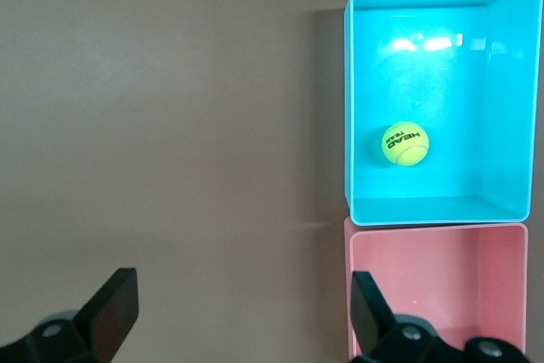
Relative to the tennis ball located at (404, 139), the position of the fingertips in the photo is lower.
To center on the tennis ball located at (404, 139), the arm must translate right.
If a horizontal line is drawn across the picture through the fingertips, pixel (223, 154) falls above it.
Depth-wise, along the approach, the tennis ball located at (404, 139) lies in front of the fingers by 35.8 cm.
